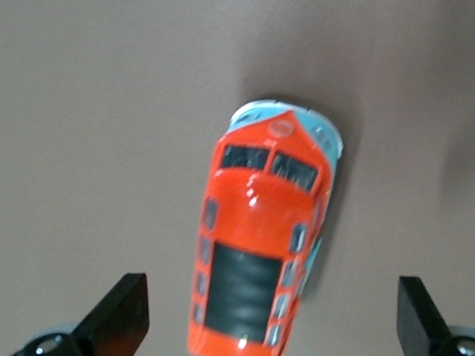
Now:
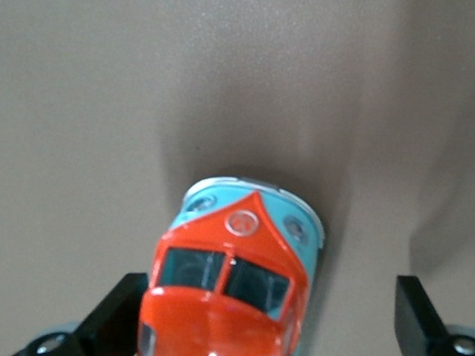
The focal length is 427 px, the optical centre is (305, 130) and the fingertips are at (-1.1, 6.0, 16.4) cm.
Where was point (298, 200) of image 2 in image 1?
[323, 119]
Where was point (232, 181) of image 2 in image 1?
[271, 103]
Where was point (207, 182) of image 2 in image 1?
[252, 104]
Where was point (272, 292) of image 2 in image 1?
[305, 175]
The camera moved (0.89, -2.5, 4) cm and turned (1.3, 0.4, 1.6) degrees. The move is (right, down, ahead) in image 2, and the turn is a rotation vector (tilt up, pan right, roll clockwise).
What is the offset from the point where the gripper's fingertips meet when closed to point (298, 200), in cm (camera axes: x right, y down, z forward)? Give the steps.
In image 1: (323, 119)
Lens distortion: small
Corrected for the turn = (323, 119) rotated by (-1.3, -0.4, -1.6) degrees = (320, 128)
Disparity in y = 128 - 200 = -72 px
Pixels from centre = 128 - 130 = -2 px
Depth = (focal length · move down - pixels from centre · move ahead) / disparity = (427 · (-2.5) - (-2) · 4) / (-72) = (-1067.5 - (-8)) / (-72) = -1059.5 / (-72) = 14.7 cm
Right of the camera = (x - centre x) · depth / focal length = (298 - 305) · 14.7 / 427 = -0.2 cm
Down from the camera = (y - centre y) · depth / focal length = (200 - 130) · 14.7 / 427 = 2.4 cm
From the fingertips = (right, down, depth) - fingertips = (-0.2, 2.4, 14.7) - (-1.1, 6.0, 16.4) = (0.9, -3.6, -1.7) cm
Between the fingers? no
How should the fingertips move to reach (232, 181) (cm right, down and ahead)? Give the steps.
In image 1: (271, 103)
Lens distortion: small
Corrected for the turn = (271, 103) rotated by (-1.3, -0.4, -1.6) degrees = (267, 114)
Disparity in y = 114 - 181 = -67 px
Pixels from centre = 114 - 130 = -16 px
Depth = (focal length · move down - pixels from centre · move ahead) / disparity = (427 · (-2.5) - (-16) · 4) / (-67) = (-1067.5 - (-64)) / (-67) = -1003.5 / (-67) = 15.0 cm
Right of the camera = (x - centre x) · depth / focal length = (232 - 305) · 15.0 / 427 = -2.6 cm
Down from the camera = (y - centre y) · depth / focal length = (181 - 130) · 15.0 / 427 = 1.8 cm
From the fingertips = (right, down, depth) - fingertips = (-2.6, 1.8, 15.0) - (-1.1, 6.0, 16.4) = (-1.5, -4.2, -1.4) cm
Between the fingers? no
